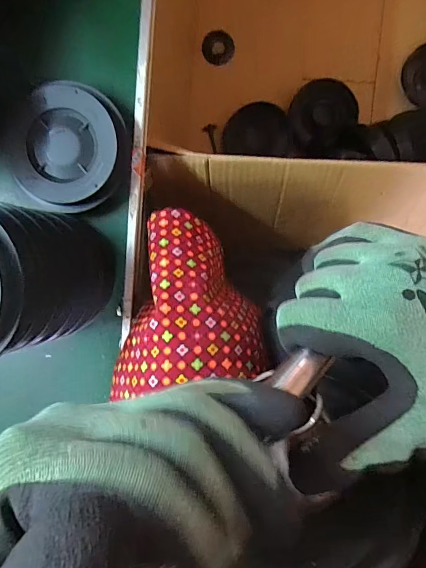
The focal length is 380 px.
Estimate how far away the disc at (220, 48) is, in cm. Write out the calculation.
Endpoints: (218, 29), (218, 66)
Physical size ≈ 7.1 cm
Size in pixels = 66 - 29 = 37 px
Distance = focal length * physical size / size in pixels = 380 * 7.1 / 37 = 72.9 cm
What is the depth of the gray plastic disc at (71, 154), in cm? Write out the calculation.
Endpoints: (69, 80), (70, 213)
Physical size ≈ 13.1 cm
Size in pixels = sqrt((70 - 69)^2 + (213 - 80)^2) = 133 px
Distance = focal length * physical size / size in pixels = 380 * 13.1 / 133 = 37.4 cm
